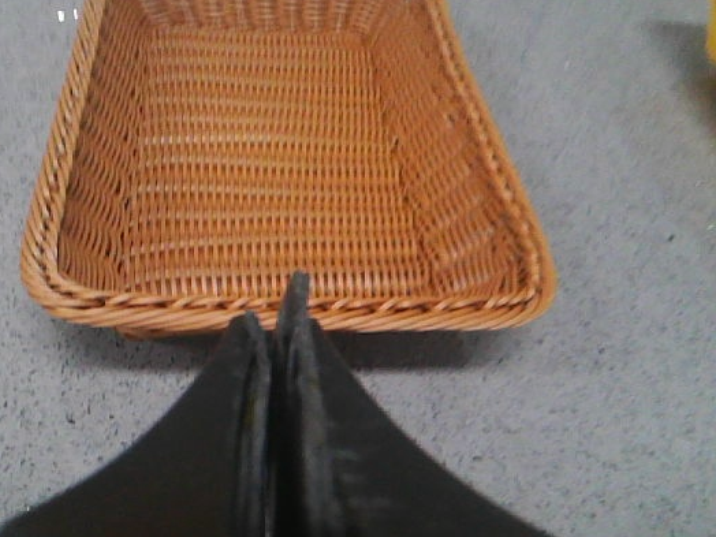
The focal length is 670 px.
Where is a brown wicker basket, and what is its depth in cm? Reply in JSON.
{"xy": [272, 114], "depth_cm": 45.8}
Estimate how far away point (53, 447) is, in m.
0.303
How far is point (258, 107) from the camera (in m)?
0.461
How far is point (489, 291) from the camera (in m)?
0.332
